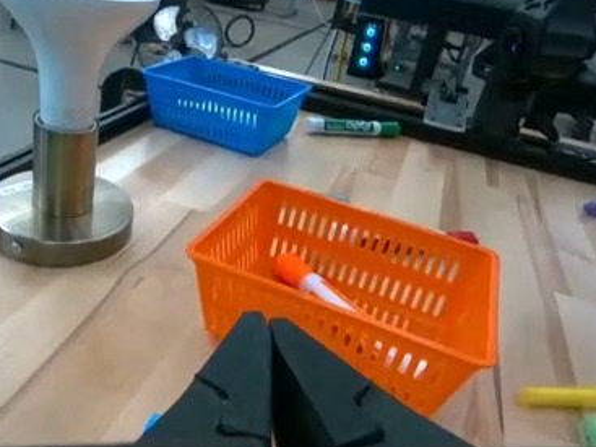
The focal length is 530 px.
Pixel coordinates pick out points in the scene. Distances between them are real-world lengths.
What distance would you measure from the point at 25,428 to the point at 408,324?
22.6cm

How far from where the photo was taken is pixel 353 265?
34.5 cm

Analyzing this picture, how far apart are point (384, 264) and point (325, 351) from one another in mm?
257

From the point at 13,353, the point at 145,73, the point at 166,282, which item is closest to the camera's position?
the point at 13,353

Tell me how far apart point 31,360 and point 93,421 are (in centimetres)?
5.0

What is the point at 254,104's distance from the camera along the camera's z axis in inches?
19.68

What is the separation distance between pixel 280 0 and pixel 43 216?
5570mm

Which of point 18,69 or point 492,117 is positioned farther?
point 18,69

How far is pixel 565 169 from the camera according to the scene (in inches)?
25.57

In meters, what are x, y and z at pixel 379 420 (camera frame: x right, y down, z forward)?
(0.010, 0.024, 0.066)

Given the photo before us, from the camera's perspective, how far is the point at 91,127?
0.32 meters

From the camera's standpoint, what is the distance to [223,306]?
27.3cm

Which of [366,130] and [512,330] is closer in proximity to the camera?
[512,330]

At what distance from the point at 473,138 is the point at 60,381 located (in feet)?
1.85

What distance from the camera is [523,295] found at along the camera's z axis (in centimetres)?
40.3

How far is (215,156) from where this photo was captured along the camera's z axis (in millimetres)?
513

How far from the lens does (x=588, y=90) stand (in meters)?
0.92

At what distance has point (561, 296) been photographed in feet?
1.35

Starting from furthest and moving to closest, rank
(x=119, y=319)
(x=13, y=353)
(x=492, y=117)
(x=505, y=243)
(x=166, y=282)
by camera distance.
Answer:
1. (x=492, y=117)
2. (x=505, y=243)
3. (x=166, y=282)
4. (x=119, y=319)
5. (x=13, y=353)

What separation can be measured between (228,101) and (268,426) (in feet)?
1.55

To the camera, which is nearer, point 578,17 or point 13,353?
point 13,353

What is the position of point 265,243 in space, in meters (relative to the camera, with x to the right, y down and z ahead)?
(-0.023, 0.013, 0.353)

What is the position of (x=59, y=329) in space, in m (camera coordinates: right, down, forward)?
(-0.129, 0.057, 0.267)
